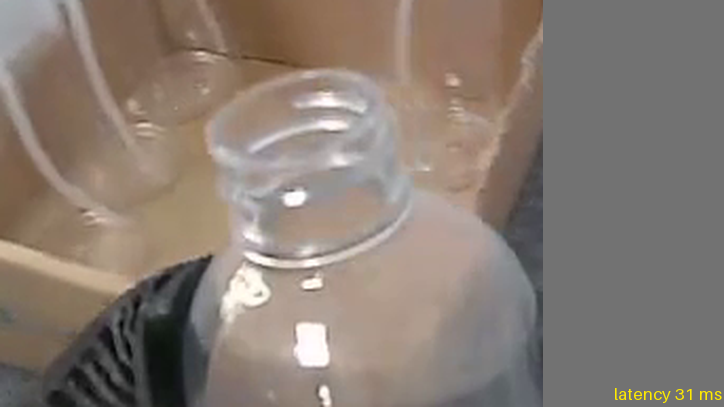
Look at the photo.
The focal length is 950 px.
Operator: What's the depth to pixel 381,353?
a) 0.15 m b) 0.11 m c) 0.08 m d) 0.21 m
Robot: b
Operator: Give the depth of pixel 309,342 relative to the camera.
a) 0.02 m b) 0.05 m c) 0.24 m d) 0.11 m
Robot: d
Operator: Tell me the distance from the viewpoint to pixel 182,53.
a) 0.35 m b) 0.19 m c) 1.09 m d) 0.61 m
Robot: a
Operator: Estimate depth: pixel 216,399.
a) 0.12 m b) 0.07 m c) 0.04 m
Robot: a
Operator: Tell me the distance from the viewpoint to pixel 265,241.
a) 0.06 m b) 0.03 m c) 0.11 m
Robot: c
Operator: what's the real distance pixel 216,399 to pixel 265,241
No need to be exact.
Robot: 0.02 m
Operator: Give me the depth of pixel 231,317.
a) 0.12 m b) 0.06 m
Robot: a
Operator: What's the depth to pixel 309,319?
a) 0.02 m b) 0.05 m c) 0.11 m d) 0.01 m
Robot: c
